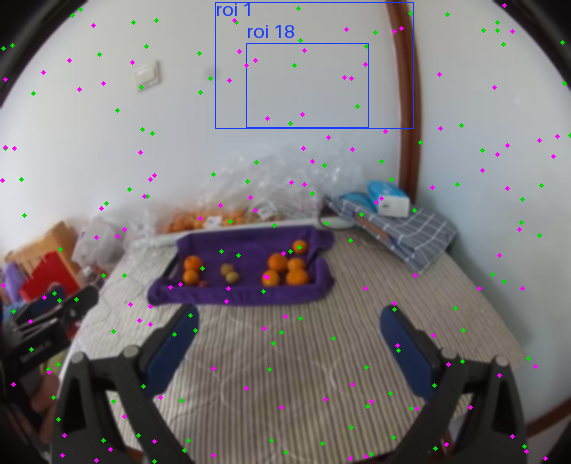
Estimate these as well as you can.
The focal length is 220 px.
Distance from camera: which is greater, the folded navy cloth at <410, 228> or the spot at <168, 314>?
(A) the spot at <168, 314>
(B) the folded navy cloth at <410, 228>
(B)
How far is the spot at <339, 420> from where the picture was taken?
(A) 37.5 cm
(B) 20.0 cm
(B)
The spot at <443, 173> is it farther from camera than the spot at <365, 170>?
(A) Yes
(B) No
(B)
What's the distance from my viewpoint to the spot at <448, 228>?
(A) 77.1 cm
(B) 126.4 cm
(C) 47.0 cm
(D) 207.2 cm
(C)
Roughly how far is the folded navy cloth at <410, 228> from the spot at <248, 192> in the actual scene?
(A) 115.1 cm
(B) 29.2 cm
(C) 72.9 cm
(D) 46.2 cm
(D)
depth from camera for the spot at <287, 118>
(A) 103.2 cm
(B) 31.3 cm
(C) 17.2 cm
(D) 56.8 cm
(D)
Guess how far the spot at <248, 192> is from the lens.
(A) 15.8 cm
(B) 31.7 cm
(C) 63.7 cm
(C)
